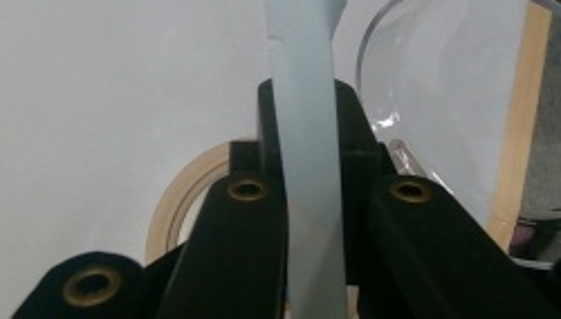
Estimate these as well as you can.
Question: Let me know the depth of the beige tape roll at pixel (180,205). Reply in plain English.
Answer: Measured from the camera, the beige tape roll at pixel (180,205) is 0.159 meters away.

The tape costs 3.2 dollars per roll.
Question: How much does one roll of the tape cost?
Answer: One roll of the tape costs 3.2 dollars.

Question: What's the camera's distance to point (187,115)? Reply in plain English.
Answer: The camera is separated from point (187,115) by 0.260 meters.

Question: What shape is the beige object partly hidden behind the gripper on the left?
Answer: It looks round, like a ring.

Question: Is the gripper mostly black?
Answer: Yes, it's mostly black.

Question: Which one's further back, point (263,68) or point (398,39)? Reply in plain English.
Answer: Checking point (263,68) against point (398,39), the farther from the camera turns out to be point (263,68).

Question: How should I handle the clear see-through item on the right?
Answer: Hold it gently by the rim.

